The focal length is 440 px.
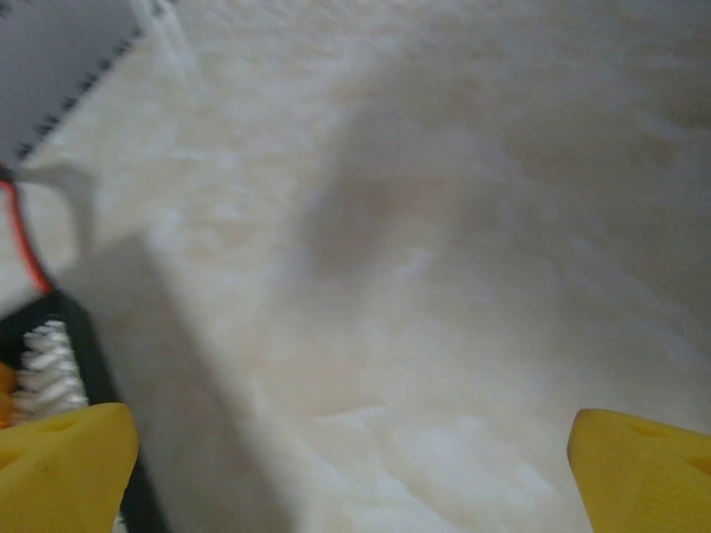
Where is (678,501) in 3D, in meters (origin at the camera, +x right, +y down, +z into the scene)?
(0.050, 0.035, 0.065)

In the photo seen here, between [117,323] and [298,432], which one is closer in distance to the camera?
[298,432]

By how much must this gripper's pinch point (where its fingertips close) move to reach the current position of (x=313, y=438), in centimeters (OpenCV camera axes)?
(-1.2, 1.9, 4.3)

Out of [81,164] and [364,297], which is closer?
[364,297]

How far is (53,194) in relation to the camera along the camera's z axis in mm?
228

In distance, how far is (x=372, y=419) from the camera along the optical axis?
13.8 centimetres

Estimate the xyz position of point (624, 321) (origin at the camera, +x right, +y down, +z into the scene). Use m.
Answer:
(0.094, 0.017, 0.146)

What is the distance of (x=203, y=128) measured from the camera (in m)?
0.245

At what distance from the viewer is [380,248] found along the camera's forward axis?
0.178 meters

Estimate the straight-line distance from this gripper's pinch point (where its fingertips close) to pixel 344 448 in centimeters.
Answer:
4.5

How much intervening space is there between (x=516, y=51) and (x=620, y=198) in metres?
0.123

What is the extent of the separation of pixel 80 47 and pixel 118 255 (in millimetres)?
272

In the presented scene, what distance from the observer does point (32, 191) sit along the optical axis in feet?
0.756

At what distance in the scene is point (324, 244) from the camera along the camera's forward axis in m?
0.183

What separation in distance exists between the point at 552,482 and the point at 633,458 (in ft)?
0.178

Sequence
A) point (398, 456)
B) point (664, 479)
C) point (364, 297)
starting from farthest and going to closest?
point (364, 297)
point (398, 456)
point (664, 479)

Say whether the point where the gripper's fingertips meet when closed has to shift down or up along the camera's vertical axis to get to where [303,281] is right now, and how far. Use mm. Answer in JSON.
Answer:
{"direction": "up", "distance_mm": 30}

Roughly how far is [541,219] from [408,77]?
0.124m

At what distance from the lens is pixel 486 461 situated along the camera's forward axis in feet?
0.416

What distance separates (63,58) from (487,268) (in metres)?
0.374

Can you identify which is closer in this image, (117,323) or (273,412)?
(273,412)

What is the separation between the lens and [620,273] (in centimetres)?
15.7

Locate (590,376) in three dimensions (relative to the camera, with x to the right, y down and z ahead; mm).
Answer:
(77, 34, 137)

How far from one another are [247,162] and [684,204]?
19.4cm

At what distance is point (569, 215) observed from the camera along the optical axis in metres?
0.176

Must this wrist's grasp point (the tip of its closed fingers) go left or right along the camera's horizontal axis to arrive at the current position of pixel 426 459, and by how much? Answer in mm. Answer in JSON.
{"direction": "right", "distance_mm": 22}

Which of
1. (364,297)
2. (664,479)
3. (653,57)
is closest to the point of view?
(664,479)
